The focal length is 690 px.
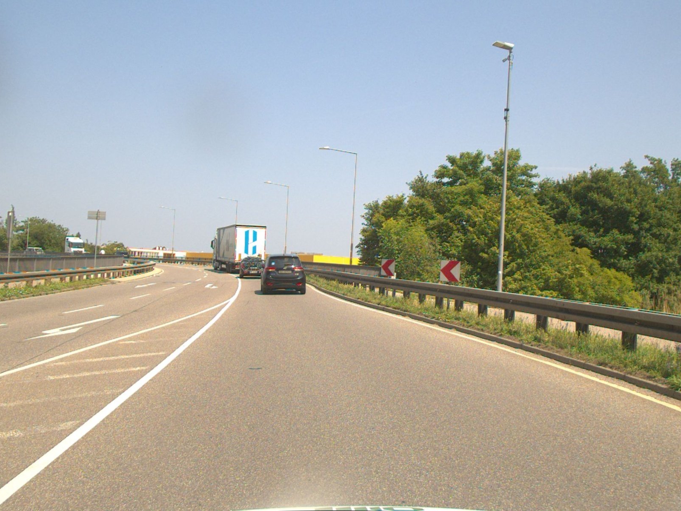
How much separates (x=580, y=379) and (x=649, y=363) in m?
0.95

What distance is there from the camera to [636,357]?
30.1 feet

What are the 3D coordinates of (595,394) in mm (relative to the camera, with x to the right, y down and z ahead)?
(2927, 1513, 7923)

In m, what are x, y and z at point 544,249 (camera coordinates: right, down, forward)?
(9.82, -0.29, 33.27)

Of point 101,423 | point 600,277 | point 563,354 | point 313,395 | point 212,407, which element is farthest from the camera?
point 600,277

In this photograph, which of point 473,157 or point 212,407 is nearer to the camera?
point 212,407

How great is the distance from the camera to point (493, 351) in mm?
11494

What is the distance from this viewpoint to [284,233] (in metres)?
57.8

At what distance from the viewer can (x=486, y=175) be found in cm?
4519

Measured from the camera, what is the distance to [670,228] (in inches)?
1646

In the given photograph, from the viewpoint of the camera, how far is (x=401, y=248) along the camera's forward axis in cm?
3399

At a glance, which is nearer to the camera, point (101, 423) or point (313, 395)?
point (101, 423)

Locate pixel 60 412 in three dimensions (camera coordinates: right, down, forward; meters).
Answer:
(-2.71, 1.45, 6.62)

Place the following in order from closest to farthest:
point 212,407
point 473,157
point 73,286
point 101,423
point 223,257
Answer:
point 101,423 < point 212,407 < point 73,286 < point 473,157 < point 223,257

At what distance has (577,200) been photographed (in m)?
42.4

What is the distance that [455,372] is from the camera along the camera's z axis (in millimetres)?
9256

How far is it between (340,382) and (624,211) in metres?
36.8

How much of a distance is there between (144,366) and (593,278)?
28642mm

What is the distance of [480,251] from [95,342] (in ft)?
80.3

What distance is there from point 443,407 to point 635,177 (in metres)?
49.0

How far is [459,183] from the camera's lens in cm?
5131

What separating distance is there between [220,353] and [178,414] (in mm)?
4179

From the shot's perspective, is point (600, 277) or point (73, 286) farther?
point (600, 277)
